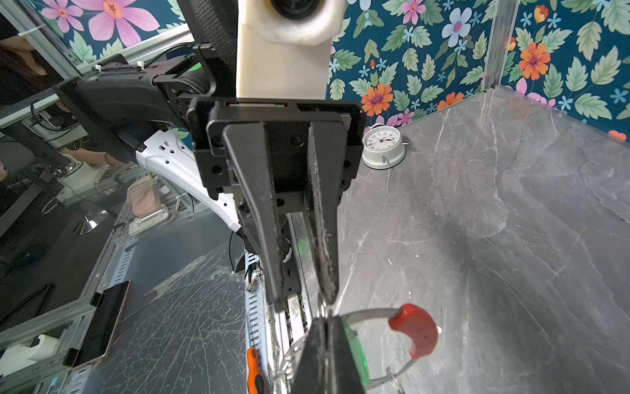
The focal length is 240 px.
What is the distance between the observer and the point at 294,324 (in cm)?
44.4

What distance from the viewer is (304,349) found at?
76mm

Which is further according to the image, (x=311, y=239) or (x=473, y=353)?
(x=473, y=353)

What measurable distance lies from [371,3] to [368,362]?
70.7 centimetres

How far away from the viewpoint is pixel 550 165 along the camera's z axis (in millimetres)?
484

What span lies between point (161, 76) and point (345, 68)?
0.524m

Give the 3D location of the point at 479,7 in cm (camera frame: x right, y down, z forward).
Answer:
(44.7, -48.2, 62.0)

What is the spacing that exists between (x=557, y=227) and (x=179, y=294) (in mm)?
763

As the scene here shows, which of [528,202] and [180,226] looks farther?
[180,226]

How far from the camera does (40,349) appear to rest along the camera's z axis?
568 mm

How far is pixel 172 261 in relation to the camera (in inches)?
24.92

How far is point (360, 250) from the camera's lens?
499mm

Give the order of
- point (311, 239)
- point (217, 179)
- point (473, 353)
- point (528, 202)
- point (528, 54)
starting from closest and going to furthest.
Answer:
point (311, 239) → point (217, 179) → point (473, 353) → point (528, 202) → point (528, 54)

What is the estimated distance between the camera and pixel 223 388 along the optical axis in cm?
41.1

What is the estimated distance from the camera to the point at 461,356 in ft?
1.121

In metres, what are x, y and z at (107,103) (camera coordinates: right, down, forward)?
(-0.248, -0.106, 0.297)

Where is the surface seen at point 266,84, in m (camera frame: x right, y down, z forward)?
(-0.028, -0.063, 0.143)

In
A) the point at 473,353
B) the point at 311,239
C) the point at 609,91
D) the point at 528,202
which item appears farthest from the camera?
the point at 609,91

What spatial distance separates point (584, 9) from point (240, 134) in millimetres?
784

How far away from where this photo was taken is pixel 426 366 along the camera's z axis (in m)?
0.347

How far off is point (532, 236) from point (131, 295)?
861mm

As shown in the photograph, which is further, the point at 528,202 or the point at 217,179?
the point at 528,202

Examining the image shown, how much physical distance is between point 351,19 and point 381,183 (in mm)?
388
